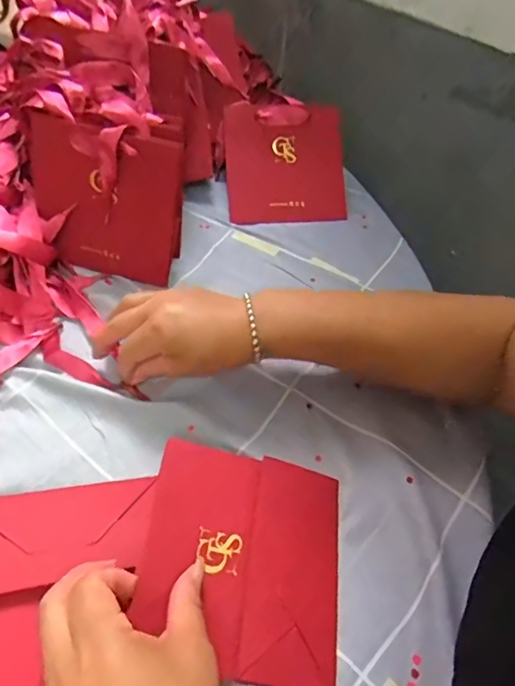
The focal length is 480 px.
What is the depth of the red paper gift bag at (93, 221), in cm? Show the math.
Edges: (152, 136), (151, 285)
Real size ≈ 14.3 cm
Apparent size = √((152 - 151)² + (285 - 136)²) = 149 px
Depth = focal length × real size / apparent size = 480 × 14.3 / 149 = 46.1 cm
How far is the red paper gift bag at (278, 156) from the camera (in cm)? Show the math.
Edges: (225, 162), (342, 162)
Real size ≈ 13.8 cm
Apparent size = 342 - 225 = 117 px
Depth = focal length × real size / apparent size = 480 × 13.8 / 117 = 56.6 cm
